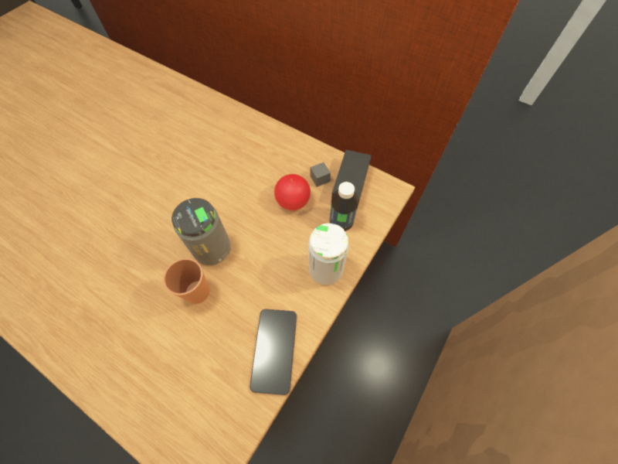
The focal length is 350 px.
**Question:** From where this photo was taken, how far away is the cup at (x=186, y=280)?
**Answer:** 0.69 metres from the camera.

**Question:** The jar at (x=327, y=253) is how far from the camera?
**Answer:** I'd estimate 0.59 metres.

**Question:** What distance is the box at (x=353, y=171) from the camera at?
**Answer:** Somewhere near 0.79 metres.

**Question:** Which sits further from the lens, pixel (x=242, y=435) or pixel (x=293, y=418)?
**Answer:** Pixel (x=293, y=418) is further away.

